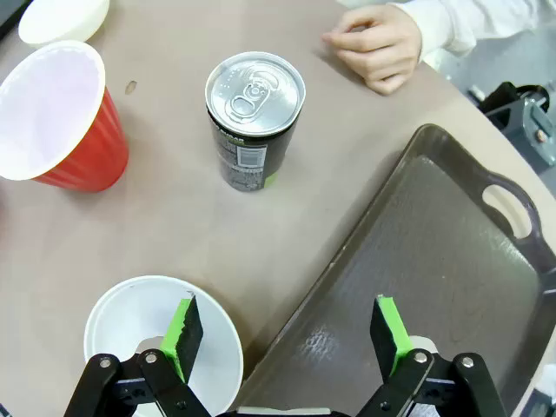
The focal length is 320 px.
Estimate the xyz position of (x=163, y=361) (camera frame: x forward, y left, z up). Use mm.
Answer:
(87, 37, -46)

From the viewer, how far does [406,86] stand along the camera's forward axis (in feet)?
0.976

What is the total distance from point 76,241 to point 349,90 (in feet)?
0.942

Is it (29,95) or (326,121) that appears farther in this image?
(326,121)

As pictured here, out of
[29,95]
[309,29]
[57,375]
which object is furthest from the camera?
[309,29]

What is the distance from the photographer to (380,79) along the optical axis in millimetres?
277

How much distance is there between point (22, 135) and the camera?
13.5 cm

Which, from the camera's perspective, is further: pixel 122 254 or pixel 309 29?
pixel 309 29

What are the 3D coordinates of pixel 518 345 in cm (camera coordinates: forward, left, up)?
(26.5, -26.8, -14.7)

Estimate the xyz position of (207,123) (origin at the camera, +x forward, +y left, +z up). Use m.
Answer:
(0.263, 0.066, 0.080)

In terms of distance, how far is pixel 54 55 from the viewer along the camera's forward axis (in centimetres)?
13.8

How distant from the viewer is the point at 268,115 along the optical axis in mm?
148

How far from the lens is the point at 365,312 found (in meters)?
0.249

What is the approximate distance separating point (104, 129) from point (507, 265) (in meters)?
0.384

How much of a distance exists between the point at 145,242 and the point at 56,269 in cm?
9.2

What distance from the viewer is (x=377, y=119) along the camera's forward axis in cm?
28.5

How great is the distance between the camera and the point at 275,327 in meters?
0.242

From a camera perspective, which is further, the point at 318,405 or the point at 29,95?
the point at 318,405

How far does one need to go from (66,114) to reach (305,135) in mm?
193

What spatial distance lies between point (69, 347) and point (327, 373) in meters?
0.225

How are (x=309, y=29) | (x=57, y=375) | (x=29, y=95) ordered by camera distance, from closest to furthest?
(x=29, y=95)
(x=57, y=375)
(x=309, y=29)

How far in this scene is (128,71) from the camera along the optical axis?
0.860 ft

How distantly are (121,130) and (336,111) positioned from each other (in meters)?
0.189
